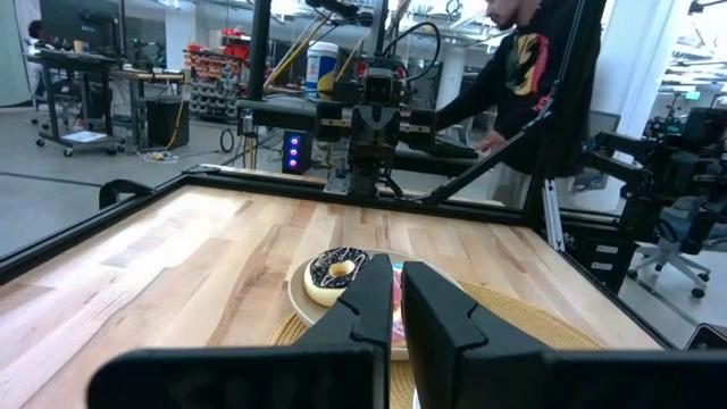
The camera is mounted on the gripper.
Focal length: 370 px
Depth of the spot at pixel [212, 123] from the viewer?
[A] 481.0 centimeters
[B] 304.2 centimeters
A
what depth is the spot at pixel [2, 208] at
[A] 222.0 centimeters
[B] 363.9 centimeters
A
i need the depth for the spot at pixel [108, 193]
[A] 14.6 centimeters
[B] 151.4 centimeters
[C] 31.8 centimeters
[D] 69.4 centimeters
D
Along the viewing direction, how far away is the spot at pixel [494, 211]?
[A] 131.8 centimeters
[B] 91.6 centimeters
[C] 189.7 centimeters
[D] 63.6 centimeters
B
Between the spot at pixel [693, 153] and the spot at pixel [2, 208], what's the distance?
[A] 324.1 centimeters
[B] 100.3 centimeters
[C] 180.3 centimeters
A
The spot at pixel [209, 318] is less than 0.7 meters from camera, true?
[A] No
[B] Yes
B
